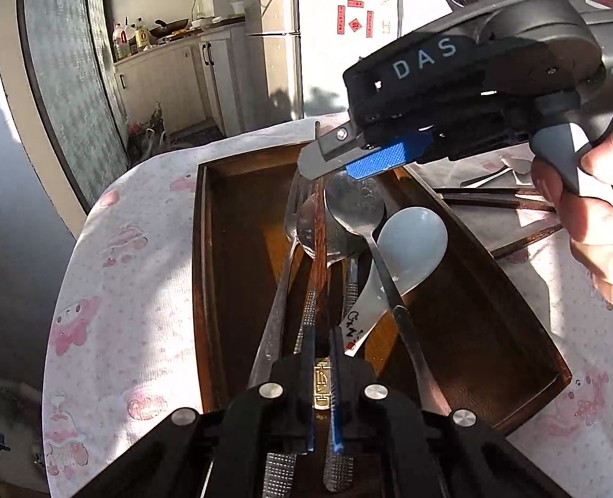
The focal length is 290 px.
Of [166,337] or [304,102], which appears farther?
[304,102]

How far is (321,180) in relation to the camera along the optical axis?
0.206 metres

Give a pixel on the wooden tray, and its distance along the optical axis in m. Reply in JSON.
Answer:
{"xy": [212, 279], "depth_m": 0.175}

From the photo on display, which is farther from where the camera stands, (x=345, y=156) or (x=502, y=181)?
(x=502, y=181)

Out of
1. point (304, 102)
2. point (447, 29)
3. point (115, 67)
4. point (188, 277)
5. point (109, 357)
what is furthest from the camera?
point (115, 67)

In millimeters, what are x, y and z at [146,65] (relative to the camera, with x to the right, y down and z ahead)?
(-1068, -1219, 1390)

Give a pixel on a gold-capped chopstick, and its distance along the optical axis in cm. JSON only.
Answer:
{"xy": [321, 289], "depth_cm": 15.5}

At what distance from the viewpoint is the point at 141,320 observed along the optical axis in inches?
6.79

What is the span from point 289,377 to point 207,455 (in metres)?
0.037

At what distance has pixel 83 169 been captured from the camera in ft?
2.293

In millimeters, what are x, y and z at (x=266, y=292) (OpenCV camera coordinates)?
(-25, 26, 172)

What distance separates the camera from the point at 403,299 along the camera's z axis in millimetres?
160

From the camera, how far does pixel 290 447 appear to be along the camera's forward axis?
2.49 inches

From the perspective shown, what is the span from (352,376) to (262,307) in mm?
87

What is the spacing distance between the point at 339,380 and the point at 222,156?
0.301 metres

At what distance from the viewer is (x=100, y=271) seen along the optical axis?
0.682 ft

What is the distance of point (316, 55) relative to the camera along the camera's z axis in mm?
712

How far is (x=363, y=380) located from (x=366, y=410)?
1.3 cm

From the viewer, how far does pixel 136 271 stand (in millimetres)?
205
